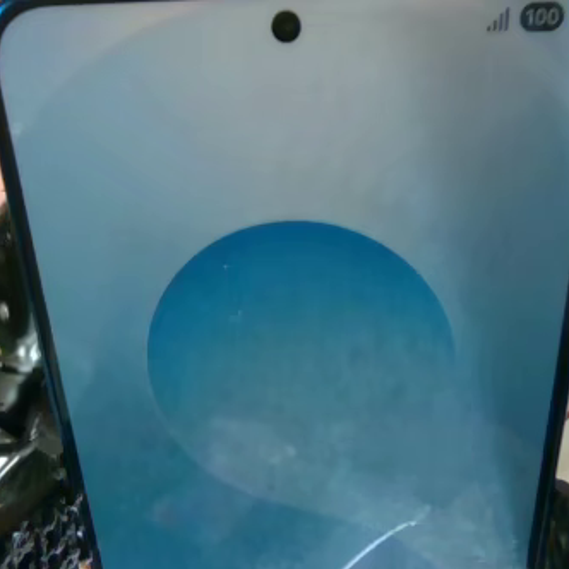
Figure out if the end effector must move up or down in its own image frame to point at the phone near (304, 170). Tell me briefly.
Up, as the camera sees it.

